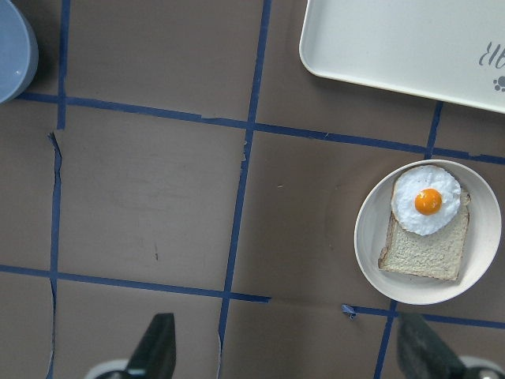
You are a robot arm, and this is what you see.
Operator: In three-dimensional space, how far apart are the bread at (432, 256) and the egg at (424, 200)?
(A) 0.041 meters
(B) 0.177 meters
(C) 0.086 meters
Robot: C
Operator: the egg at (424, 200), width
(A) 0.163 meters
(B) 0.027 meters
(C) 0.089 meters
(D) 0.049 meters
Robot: C
